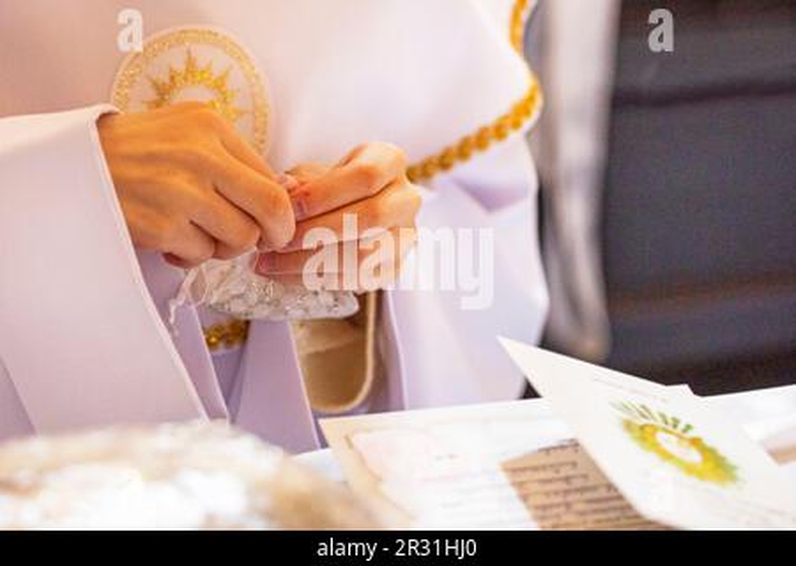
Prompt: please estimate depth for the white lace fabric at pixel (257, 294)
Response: 112.4 centimeters

